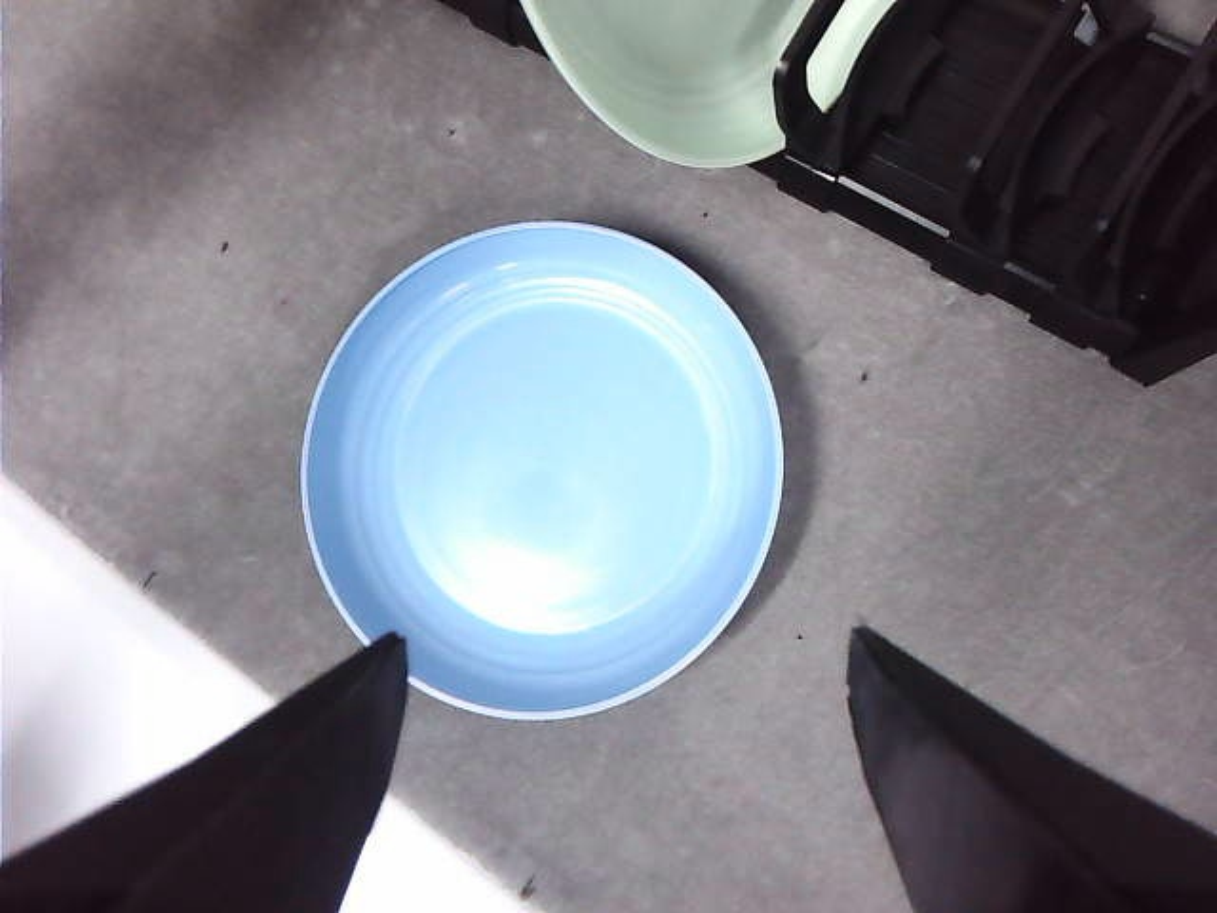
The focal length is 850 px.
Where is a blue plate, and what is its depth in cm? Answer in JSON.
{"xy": [542, 465], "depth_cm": 36.4}
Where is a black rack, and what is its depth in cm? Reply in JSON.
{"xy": [1020, 141], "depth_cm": 31.7}
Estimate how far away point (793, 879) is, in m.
0.331
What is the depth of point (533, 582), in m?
0.360
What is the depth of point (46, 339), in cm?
42.4
